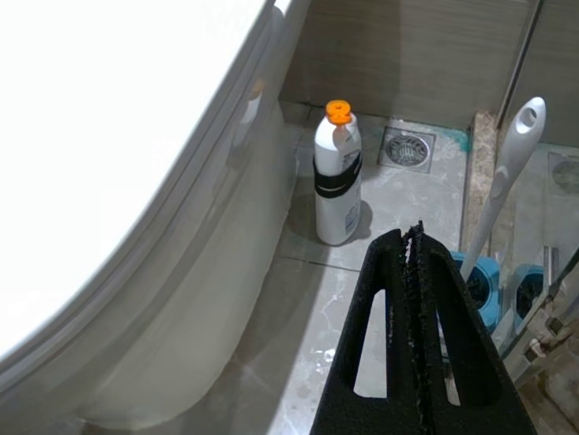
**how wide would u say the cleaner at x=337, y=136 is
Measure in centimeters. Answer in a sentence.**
My estimate is 6.5 cm.

